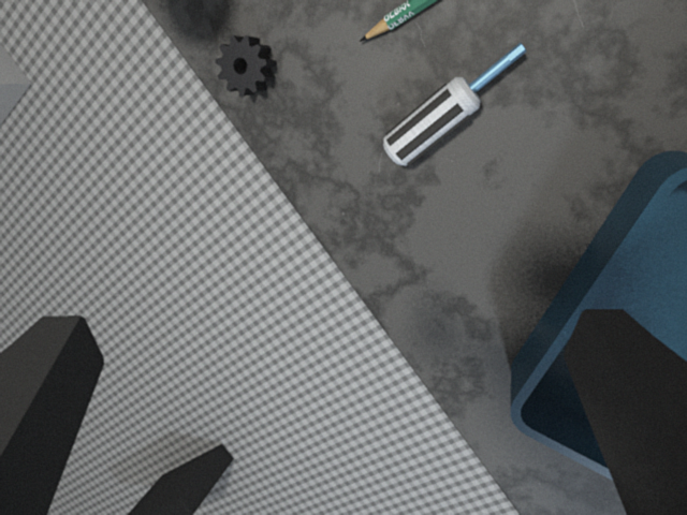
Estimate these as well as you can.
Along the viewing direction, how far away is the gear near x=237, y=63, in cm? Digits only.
34.5
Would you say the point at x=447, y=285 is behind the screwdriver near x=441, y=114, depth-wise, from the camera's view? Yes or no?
yes
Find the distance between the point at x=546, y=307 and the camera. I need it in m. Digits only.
0.347
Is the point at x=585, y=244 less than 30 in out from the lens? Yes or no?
yes
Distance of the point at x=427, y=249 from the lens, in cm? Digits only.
35.9
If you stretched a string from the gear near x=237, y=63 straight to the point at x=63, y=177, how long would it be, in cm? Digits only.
120.5
